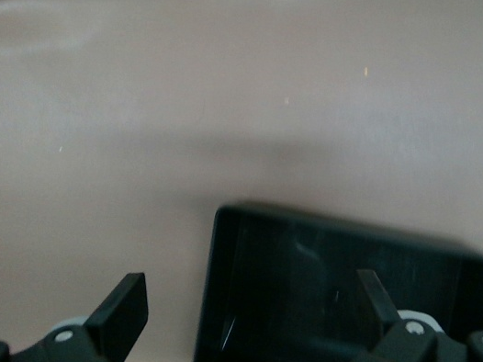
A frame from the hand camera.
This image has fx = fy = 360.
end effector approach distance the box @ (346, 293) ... 0.302 m
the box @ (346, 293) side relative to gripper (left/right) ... Right
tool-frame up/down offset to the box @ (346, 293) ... Down 0.177 m
